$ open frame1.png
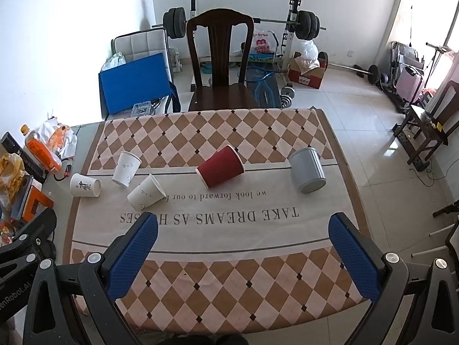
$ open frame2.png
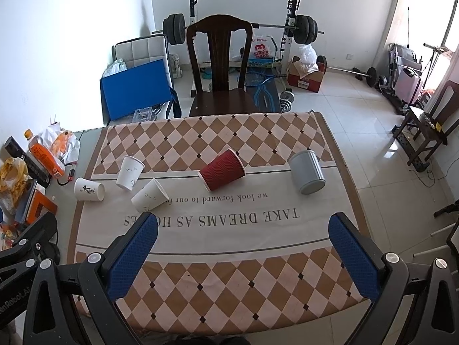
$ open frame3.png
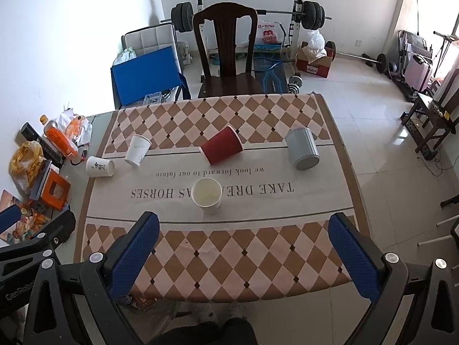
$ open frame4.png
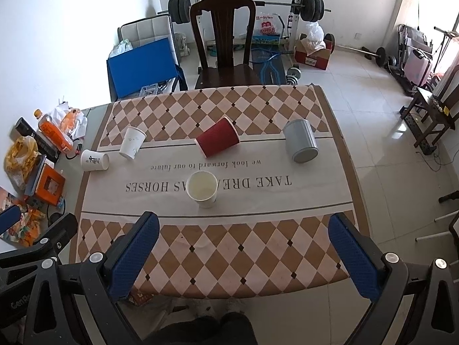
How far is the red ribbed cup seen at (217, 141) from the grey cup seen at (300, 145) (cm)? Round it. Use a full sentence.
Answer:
A string stretched from the red ribbed cup seen at (217, 141) to the grey cup seen at (300, 145) would measure 22 cm.
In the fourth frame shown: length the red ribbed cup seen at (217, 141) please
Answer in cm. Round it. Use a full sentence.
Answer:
The true length of the red ribbed cup seen at (217, 141), not its pixel size, is 11 cm.
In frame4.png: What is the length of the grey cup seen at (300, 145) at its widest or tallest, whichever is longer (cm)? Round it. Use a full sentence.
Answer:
The longest measurement of the grey cup seen at (300, 145) is around 12 cm.
